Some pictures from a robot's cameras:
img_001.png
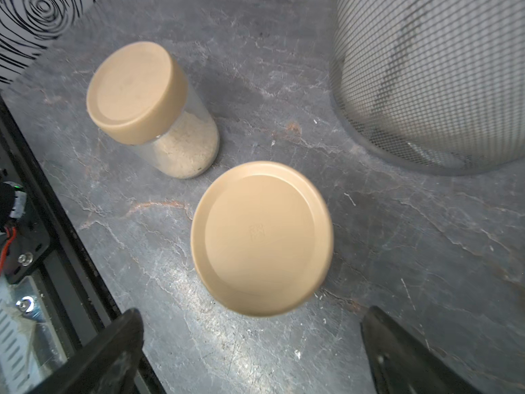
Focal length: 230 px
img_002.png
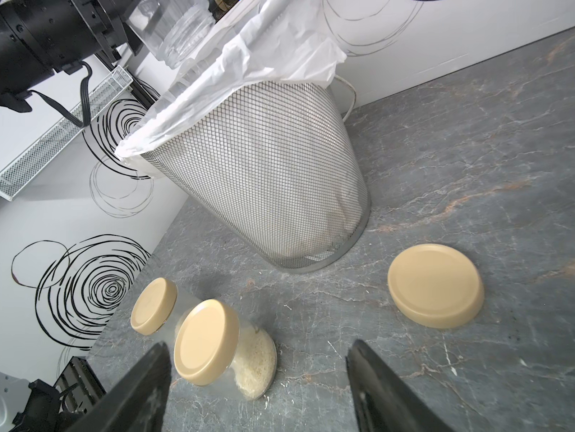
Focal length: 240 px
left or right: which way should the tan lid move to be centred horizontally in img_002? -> left
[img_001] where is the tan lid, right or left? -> left
